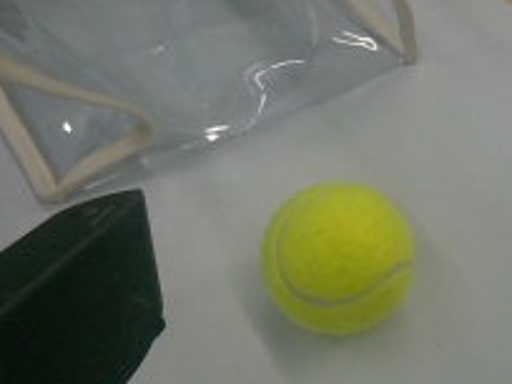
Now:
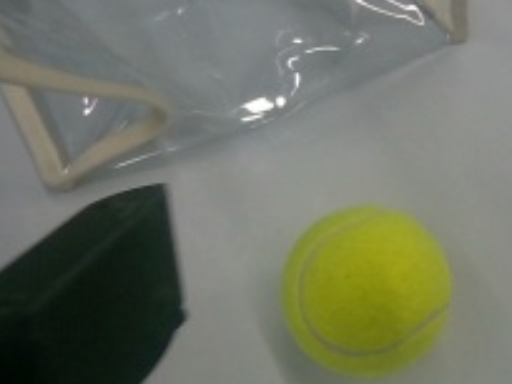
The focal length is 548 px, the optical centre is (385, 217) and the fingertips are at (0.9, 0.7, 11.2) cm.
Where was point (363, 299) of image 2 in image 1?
[334, 251]
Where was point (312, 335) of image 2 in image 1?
[290, 290]
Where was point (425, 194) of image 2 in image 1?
[388, 188]
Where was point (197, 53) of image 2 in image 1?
[177, 80]
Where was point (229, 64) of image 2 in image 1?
[205, 88]
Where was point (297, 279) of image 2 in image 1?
[274, 243]
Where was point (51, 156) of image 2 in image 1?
[43, 173]
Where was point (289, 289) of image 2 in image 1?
[268, 253]
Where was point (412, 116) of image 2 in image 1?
[372, 124]
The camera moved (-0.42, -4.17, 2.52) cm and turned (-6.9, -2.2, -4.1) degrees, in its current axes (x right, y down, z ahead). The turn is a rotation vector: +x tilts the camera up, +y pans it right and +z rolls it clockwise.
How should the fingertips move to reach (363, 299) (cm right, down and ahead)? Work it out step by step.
In image 1: (334, 251)
Lens distortion: small
Corrected for the turn = (334, 251) rotated by (6.9, 2.2, 4.1) degrees = (355, 182)
Disparity in y = 182 − 299 = -117 px
Pixels from centre = 182 − 217 = -35 px
Depth = (focal length × move down − pixels from centre × move ahead) ÷ disparity = (548 × (-4.17) − (-35) × 2.52) ÷ (-117) = (-2285.16 − (-88.2)) ÷ (-117) = -2196.96 ÷ (-117) = 18.8 cm
Right of the camera = (x − centre x) × depth ÷ focal length = (363 − 385) × 18.8 ÷ 548 = -0.8 cm
Down from the camera = (y − centre y) × depth ÷ focal length = (299 − 217) × 18.8 ÷ 548 = 2.8 cm
Offset = (right, down, depth) − fingertips = (-0.8, 2.8, 18.8) − (0.9, 0.7, 11.2) = (-1.7, 2.1, 7.6) cm
Between the fingers? no
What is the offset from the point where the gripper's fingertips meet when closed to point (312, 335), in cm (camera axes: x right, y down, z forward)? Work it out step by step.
In image 1: (290, 290)
Lens distortion: small
Corrected for the turn = (290, 290) rotated by (6.9, 2.2, 4.1) degrees = (310, 217)
Disparity in y = 217 − 335 = -118 px
Pixels from centre = 217 − 217 = 0 px
Depth = (focal length × move down − pixels from centre × move ahead) ÷ disparity = (548 × (-4.17) − 0 × 2.52) ÷ (-118) = (-2285.16 − 0) ÷ (-118) = -2285.16 ÷ (-118) = 19.4 cm
Right of the camera = (x − centre x) × depth ÷ focal length = (312 − 385) × 19.4 ÷ 548 = -2.6 cm
Down from the camera = (y − centre y) × depth ÷ focal length = (335 − 217) × 19.4 ÷ 548 = 4.2 cm
Offset = (right, down, depth) − fingertips = (-2.6, 4.2, 19.4) − (0.9, 0.7, 11.2) = (-3.5, 3.5, 8.2) cm
Between the fingers? no
